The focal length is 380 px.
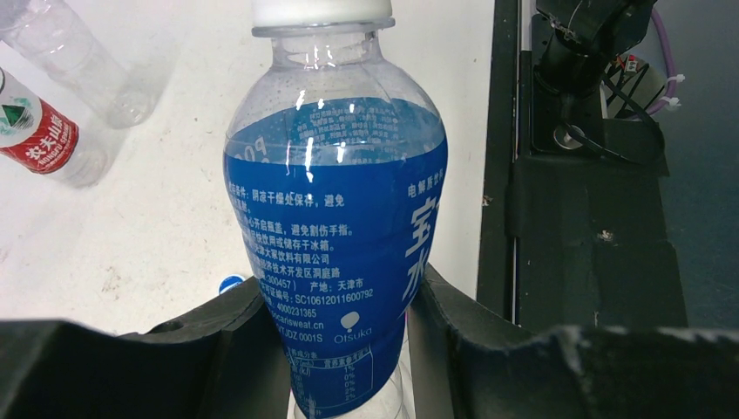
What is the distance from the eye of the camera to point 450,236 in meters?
0.359

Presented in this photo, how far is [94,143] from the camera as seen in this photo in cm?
42.6

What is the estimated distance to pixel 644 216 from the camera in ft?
1.135

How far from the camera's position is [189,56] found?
1.626 ft

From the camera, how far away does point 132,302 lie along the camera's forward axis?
0.362 meters

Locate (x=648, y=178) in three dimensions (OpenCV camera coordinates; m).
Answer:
(0.271, -0.034, 0.359)

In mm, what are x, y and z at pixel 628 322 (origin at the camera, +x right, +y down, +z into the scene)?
(218, 90, 312)

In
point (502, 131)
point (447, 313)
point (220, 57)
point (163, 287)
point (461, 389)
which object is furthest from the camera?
point (220, 57)

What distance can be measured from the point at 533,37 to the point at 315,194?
0.473 metres

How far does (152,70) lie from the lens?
49.2 cm

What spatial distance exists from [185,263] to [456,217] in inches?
10.69

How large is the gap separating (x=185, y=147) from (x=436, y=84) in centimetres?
29.9

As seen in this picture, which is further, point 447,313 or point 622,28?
point 622,28

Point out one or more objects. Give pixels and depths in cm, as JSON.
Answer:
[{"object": "blue bottle", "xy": [335, 219], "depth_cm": 7.4}]

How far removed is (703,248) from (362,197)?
1.299ft

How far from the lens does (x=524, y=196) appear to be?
36.8cm

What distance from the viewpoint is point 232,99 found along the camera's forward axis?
45.7cm

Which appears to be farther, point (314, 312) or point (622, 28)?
point (622, 28)
